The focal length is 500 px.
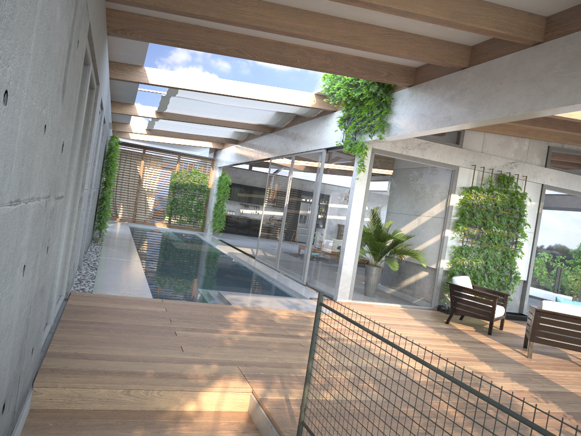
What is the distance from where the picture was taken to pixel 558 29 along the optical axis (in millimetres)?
4854

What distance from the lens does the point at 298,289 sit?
9.34 metres

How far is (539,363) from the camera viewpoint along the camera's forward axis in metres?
6.17

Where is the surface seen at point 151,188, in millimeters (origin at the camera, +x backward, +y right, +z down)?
(-21019, -5819, -1221)

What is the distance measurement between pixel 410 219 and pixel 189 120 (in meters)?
6.66

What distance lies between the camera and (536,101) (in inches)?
195

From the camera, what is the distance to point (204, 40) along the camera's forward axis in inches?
244

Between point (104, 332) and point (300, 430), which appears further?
point (104, 332)

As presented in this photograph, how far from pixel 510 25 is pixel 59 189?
14.2ft

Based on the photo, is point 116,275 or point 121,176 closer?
point 116,275

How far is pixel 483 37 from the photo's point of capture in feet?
18.9

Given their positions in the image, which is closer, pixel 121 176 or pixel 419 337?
pixel 419 337

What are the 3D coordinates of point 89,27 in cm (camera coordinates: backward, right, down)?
(-368, -147, -139)

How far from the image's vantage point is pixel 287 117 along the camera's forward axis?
1205 centimetres

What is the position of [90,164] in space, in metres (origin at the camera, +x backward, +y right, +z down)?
(-6.33, -2.52, -0.67)

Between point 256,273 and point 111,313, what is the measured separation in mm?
5787

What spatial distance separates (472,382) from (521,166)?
5989mm

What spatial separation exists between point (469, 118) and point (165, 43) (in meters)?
3.73

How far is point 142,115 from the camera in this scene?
41.0 ft

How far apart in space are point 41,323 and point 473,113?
16.1ft

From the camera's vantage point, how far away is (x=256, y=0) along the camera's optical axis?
518 cm

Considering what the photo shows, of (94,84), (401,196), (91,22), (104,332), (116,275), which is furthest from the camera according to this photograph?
(401,196)

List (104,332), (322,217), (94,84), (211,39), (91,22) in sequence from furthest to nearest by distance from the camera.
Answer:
(322,217) > (211,39) > (94,84) > (104,332) > (91,22)
